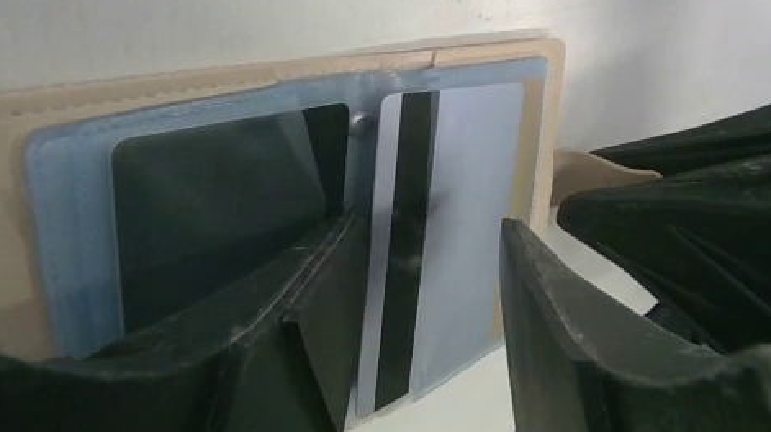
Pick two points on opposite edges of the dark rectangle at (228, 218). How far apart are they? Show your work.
Real span ≈ 4.8 cm
Edges: (118, 237), (340, 200)
Apparent span = √((340 − 118)² + (237 − 200)²) = 225 px
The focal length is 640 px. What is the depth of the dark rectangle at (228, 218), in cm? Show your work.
Depth = focal length × real span ÷ apparent span = 640 × 4.8 ÷ 225 = 13.7 cm
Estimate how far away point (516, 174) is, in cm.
19.7
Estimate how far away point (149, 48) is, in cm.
11.2
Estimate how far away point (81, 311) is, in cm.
11.3
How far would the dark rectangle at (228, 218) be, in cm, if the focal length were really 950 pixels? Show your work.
Depth = focal length × real span ÷ apparent span = 950 × 4.8 ÷ 225 = 20.3 cm
